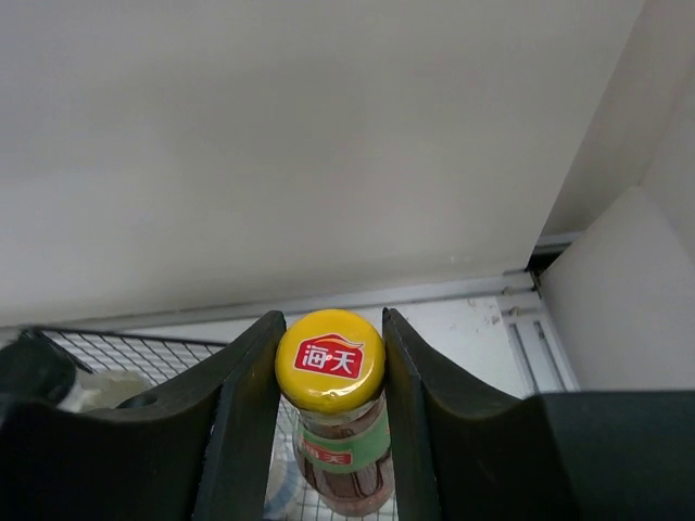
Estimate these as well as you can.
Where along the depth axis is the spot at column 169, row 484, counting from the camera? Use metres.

Roughly 0.058 m.

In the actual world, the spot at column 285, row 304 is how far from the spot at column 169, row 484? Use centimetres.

The distance is about 48.4 cm.

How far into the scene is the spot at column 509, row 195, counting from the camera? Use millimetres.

It's about 446 mm away.

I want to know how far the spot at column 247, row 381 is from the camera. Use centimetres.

9.0 cm from the camera.

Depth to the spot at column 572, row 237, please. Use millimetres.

Depth: 527 mm.

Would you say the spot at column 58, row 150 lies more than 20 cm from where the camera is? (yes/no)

yes

